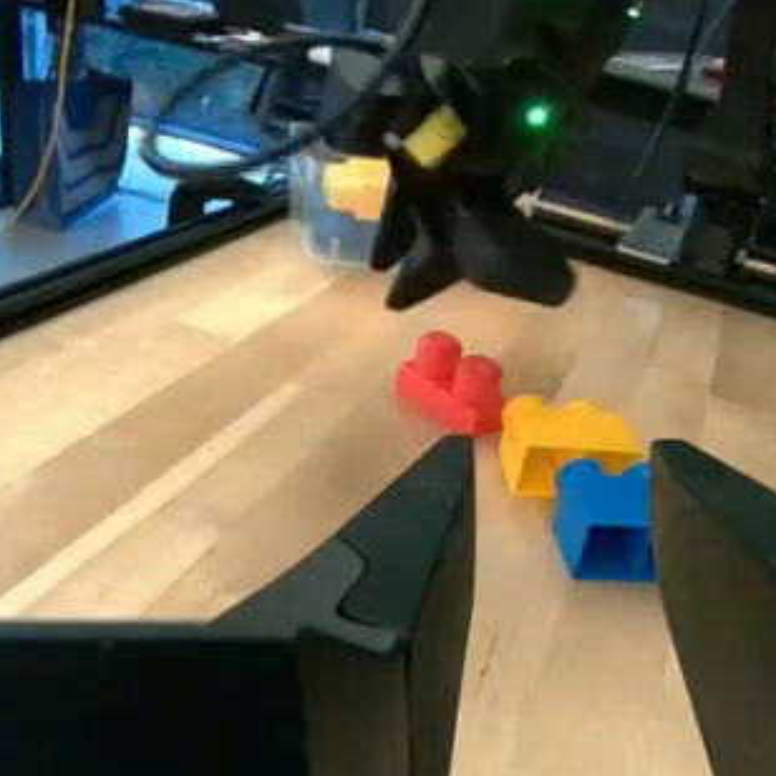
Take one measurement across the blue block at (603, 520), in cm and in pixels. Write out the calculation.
True size: about 4.8 cm
Edge pixels: (603, 472), (603, 580)
Size in pixels = 580 - 472 = 108 px
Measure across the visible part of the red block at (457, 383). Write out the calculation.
True size: about 4.1 cm
Edge pixels: (437, 419), (474, 356)
Size in pixels = sqrt((474 - 437)^2 + (419 - 356)^2) = 73 px
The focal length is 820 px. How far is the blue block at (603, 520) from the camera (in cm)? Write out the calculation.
Depth = focal length * true size / size in pixels = 820 * 4.8 / 108 = 36.4 cm
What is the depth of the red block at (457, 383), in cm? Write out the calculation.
Depth = focal length * true size / size in pixels = 820 * 4.1 / 73 = 46.1 cm
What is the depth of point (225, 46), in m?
2.142
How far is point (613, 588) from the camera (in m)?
0.364
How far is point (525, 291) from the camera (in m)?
0.363
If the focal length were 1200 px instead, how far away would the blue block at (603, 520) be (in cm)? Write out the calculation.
Depth = focal length * true size / size in pixels = 1200 * 4.8 / 108 = 53.3 cm
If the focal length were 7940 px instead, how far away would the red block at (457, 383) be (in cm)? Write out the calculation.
Depth = focal length * true size / size in pixels = 7940 * 4.1 / 73 = 445.9 cm
